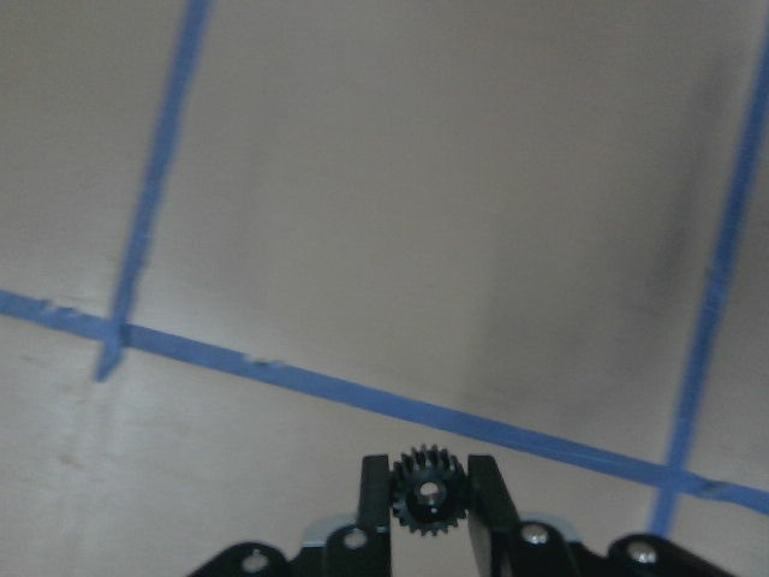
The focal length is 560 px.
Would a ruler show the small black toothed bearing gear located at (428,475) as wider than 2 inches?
No.
